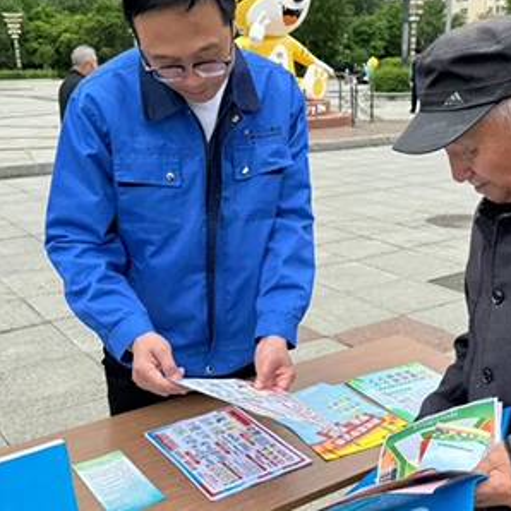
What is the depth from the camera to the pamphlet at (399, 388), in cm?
180.9
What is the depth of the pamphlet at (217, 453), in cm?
147.3
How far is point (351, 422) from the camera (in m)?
1.607
